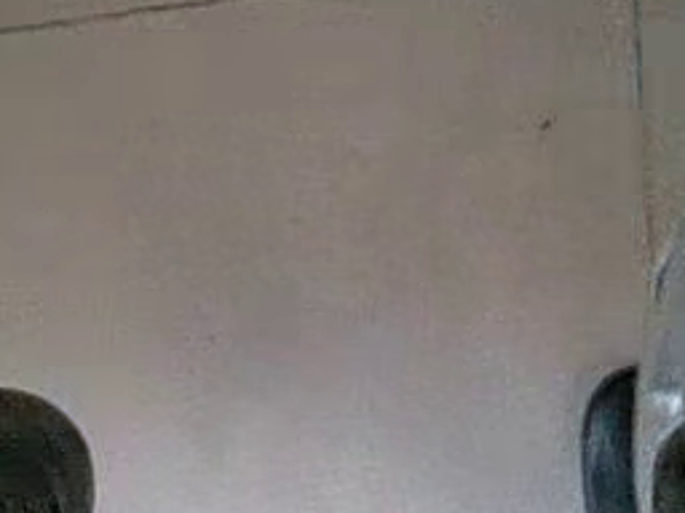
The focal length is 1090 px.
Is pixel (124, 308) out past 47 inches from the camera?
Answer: Nope
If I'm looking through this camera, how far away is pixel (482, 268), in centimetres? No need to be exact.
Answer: Approx. 55 centimetres
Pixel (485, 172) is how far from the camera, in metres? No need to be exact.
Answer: Approx. 0.55 metres
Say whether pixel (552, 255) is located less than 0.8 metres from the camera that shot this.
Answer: Yep
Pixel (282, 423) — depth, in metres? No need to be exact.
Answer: Approx. 0.56 metres
